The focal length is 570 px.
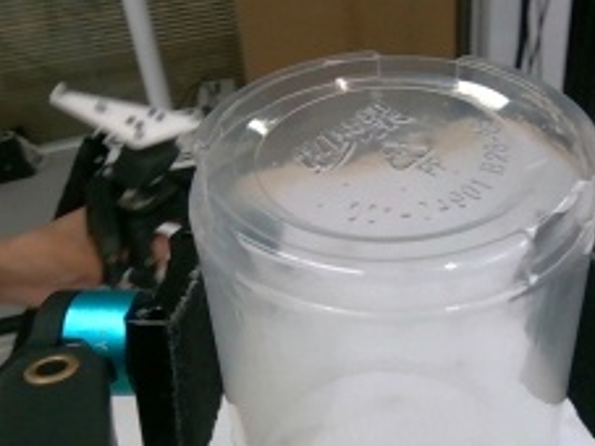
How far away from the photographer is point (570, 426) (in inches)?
11.97

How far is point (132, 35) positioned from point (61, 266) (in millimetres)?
1930

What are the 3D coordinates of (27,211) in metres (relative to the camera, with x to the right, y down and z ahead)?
(-0.984, -0.043, 2.128)

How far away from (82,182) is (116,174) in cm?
3.9

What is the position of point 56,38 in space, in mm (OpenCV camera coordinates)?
(-950, -732, 2302)

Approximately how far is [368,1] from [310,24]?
20.3 centimetres

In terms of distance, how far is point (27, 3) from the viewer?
220.8cm

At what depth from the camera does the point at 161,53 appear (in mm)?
2340

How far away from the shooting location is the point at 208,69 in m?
2.447

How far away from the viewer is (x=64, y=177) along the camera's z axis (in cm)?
235.2

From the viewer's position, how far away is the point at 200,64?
2427 mm

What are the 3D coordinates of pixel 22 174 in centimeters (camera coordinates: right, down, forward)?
(-114.2, -20.2, 242.5)

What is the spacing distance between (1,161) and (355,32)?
1.540 m

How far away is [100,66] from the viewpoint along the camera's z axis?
2410 millimetres

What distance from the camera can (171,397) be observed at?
0.254 ft

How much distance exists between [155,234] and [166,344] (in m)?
0.320

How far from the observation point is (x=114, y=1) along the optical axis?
7.466ft

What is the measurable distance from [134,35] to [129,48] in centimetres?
27.4
